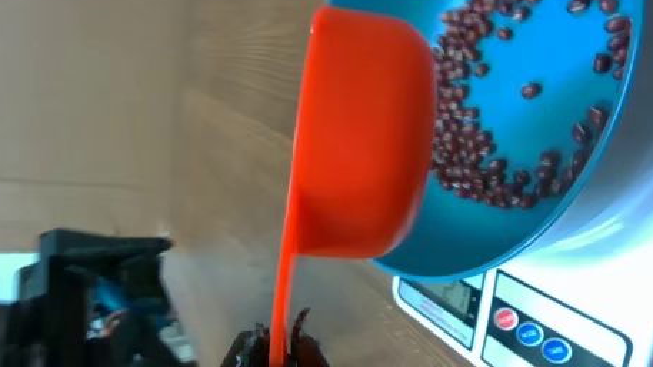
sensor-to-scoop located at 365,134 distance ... 10 cm.
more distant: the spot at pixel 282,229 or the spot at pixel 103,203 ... The spot at pixel 103,203.
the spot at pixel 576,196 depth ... 13 cm.
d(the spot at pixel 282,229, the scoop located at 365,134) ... 42 cm.
